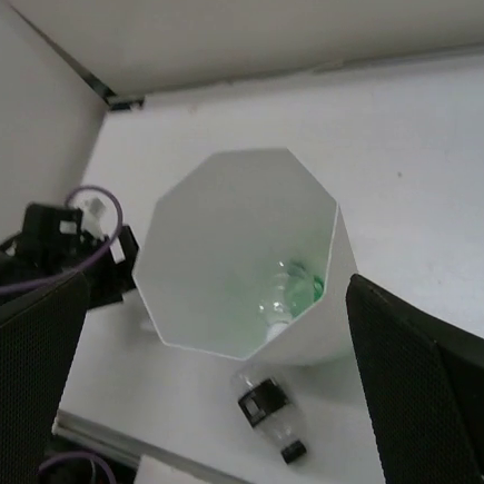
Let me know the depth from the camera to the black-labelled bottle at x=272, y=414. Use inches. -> 22.6 inches.
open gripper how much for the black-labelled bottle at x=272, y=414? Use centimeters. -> 6.1 centimeters.
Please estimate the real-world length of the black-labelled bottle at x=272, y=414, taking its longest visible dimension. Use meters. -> 0.147 meters.
